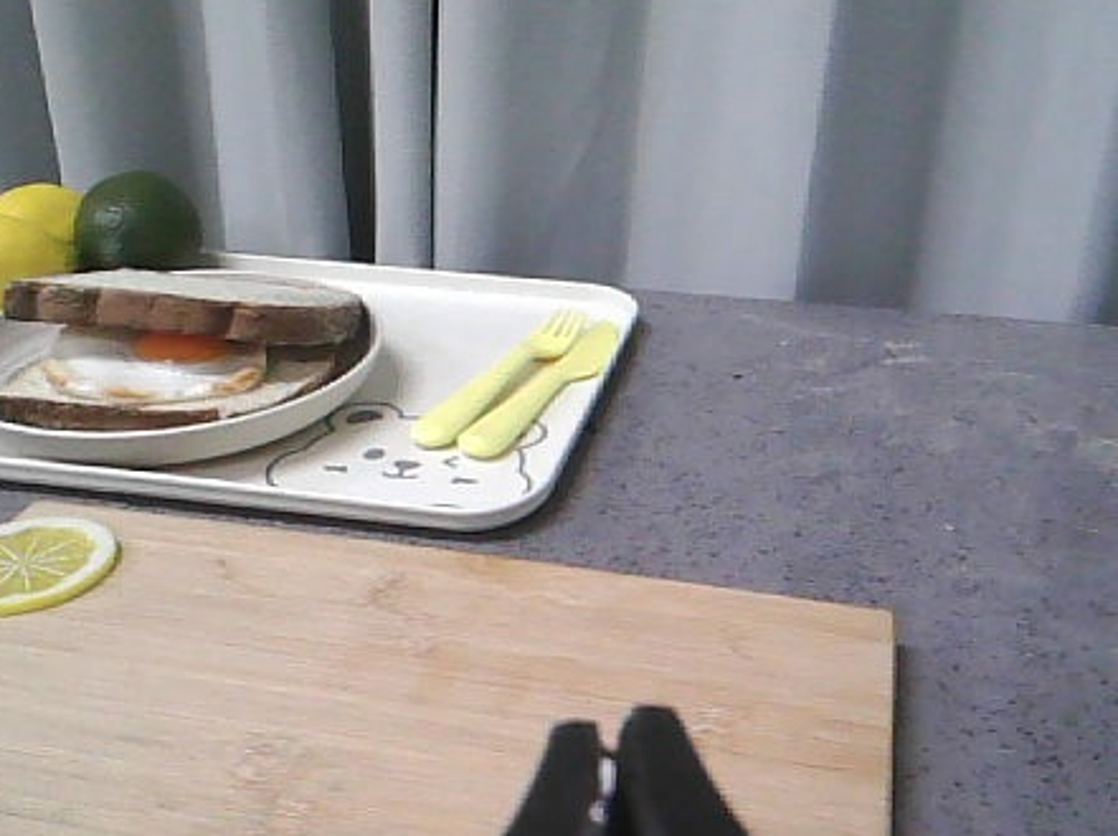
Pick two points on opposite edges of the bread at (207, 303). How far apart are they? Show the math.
Real size ≈ 15.4 cm
Endpoints: (10, 285), (361, 318)
Size in pixels = √((361 - 10)² + (318 - 285)²) = 353 px
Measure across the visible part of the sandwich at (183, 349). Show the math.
Real size ≈ 14.4 cm
Endpoints: (49, 349), (366, 349)
Size in pixels = 366 - 49 = 317 px
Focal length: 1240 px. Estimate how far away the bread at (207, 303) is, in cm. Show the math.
Distance = focal length × real size / size in pixels = 1240 × 15.4 / 353 = 54.1 cm
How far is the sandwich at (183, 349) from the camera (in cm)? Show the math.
Distance = focal length × real size / size in pixels = 1240 × 14.4 / 317 = 56.3 cm
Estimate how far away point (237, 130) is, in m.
0.774
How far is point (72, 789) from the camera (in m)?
0.347
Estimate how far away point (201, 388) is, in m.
0.561
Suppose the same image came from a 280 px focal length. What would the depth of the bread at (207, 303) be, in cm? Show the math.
Distance = focal length × real size / size in pixels = 280 × 15.4 / 353 = 12.2 cm
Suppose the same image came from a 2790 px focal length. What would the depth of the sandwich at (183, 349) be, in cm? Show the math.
Distance = focal length × real size / size in pixels = 2790 × 14.4 / 317 = 126.7 cm
